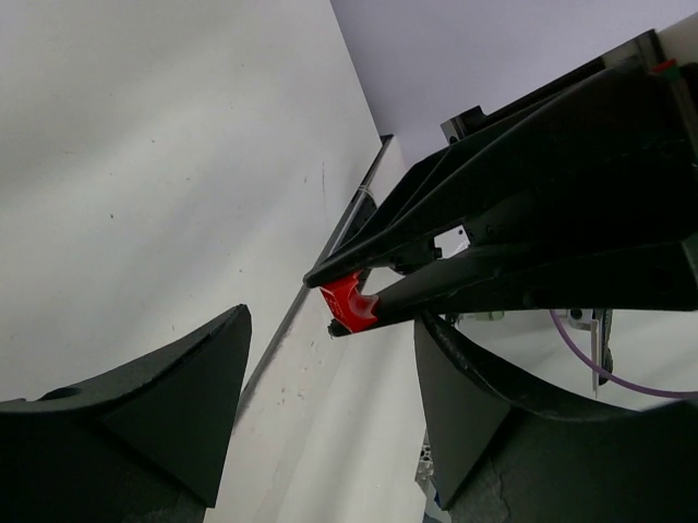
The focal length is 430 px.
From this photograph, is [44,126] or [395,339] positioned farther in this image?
[395,339]

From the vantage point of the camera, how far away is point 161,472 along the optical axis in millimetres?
82

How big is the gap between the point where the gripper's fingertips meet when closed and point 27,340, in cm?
23.4

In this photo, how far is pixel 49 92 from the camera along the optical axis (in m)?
0.29

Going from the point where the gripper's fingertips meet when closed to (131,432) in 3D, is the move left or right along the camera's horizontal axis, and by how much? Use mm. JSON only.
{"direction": "left", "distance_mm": 30}

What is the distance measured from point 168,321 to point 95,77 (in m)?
0.20

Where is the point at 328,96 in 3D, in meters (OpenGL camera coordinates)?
(-0.028, 0.249, -0.631)

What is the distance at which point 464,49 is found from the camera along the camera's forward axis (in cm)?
68.0

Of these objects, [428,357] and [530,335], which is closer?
[428,357]

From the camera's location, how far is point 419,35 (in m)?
0.69

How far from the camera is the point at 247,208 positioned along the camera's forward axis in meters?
0.46

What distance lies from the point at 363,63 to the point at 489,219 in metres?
0.67

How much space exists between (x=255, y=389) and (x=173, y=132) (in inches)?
10.49

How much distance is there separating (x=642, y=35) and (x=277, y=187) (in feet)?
1.42

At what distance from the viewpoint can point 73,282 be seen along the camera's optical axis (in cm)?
29.6

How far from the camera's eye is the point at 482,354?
100 millimetres

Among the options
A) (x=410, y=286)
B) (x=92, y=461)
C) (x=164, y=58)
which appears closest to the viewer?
(x=92, y=461)

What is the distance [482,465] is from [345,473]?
60.4 centimetres

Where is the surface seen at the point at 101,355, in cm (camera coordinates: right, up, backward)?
(-18.0, -6.7, -31.1)

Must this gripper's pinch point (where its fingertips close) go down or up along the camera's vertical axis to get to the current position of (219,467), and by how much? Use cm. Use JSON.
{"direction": "down", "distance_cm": 4.0}

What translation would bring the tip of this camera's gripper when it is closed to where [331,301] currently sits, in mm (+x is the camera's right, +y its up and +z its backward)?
(0, 4, -3)

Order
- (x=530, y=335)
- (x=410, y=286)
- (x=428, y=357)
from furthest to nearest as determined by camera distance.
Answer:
(x=530, y=335), (x=410, y=286), (x=428, y=357)

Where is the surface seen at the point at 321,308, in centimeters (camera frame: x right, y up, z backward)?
(-3.5, -5.9, -56.6)

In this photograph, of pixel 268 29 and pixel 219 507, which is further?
pixel 268 29

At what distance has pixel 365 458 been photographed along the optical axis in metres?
0.67

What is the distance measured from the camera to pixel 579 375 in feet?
4.18

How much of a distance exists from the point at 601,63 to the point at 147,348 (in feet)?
1.14
